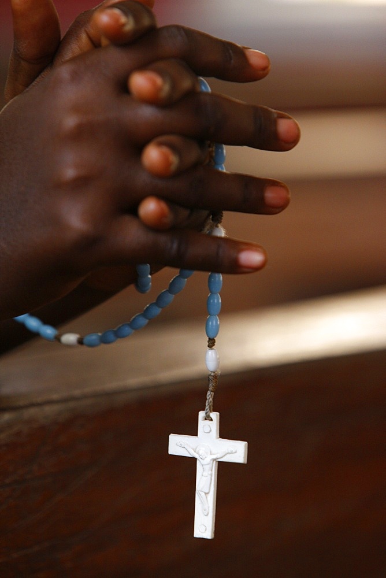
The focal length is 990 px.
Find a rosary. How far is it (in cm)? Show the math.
Position in the image: (208, 418)
Edge pixels: (201, 78), (211, 536)
Size in the image = √((211 − 201)² + (536 − 78)²) = 458 px
Physical size ≈ 15.5 cm
Distance from the camera = focal length × physical size ÷ size in the image = 990 × 15.5 ÷ 458 = 33.5 cm
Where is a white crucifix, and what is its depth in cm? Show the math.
Position in the image: (207, 467)
Edge pixels: (204, 537), (210, 414)
Size in the image = √((210 − 204)² + (537 − 414)²) = 123 px
Physical size ≈ 4.2 cm
Distance from the camera = focal length × physical size ÷ size in the image = 990 × 4.2 ÷ 123 = 33.8 cm
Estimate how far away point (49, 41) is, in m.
0.314
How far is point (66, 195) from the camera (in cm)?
28.3
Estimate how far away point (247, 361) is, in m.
0.429
